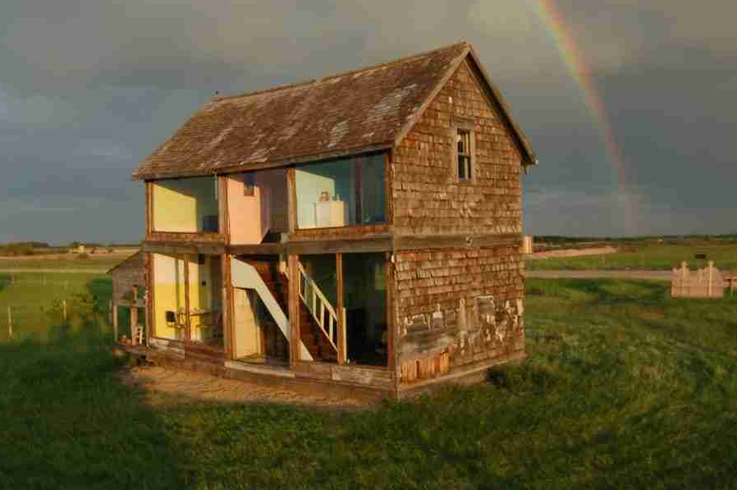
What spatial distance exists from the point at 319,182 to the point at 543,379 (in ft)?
22.4

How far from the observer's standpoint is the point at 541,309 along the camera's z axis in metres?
31.8

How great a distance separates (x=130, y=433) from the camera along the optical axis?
41.2 ft

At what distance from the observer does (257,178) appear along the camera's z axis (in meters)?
19.4

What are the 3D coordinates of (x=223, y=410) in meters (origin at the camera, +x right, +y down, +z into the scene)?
(-2.86, 3.27, 14.38)

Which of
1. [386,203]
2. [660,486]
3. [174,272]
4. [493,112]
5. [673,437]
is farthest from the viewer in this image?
[174,272]

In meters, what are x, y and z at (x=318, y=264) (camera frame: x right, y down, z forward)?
(-1.42, 0.55, 20.43)

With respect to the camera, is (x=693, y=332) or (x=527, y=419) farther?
(x=693, y=332)

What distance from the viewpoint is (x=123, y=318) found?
101ft

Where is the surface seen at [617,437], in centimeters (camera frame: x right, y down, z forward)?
(399, 308, 1205)

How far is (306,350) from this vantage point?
1713 cm

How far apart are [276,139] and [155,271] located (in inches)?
246

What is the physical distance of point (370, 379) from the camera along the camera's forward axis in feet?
50.6

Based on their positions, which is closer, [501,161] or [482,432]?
[482,432]

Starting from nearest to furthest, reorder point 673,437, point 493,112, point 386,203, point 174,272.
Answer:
point 673,437
point 386,203
point 493,112
point 174,272

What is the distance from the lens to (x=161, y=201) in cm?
2117

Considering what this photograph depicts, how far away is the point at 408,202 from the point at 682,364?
8.31m

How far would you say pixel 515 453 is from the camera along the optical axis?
11.2 meters

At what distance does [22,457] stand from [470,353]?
32.3ft

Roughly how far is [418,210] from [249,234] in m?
5.25

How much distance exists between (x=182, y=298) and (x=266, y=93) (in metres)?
6.58

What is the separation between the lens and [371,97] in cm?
1725

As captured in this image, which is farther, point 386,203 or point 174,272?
point 174,272
